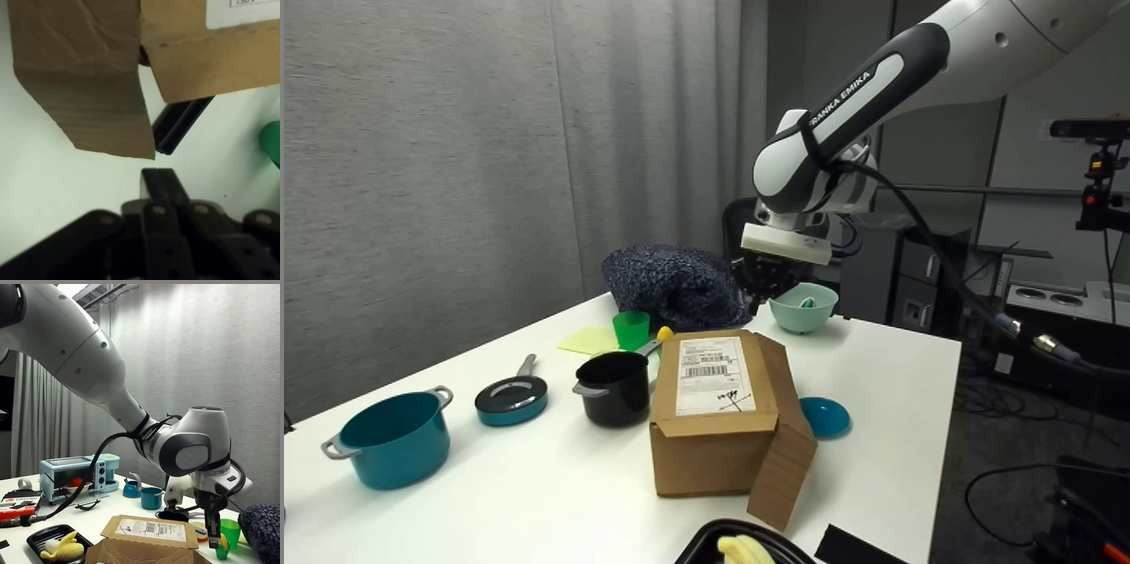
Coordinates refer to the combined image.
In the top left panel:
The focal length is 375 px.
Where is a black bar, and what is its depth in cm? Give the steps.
Pixel: (182, 125)
Endpoints: (164, 108), (190, 127)
Apparent span = √((190 - 164)² + (127 - 108)²) = 32 px
True span ≈ 2.6 cm
Depth = focal length × true span / apparent span = 375 × 2.6 / 32 = 30.5 cm
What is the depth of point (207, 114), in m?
0.319
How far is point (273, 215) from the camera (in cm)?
12.1
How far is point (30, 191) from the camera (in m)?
0.311
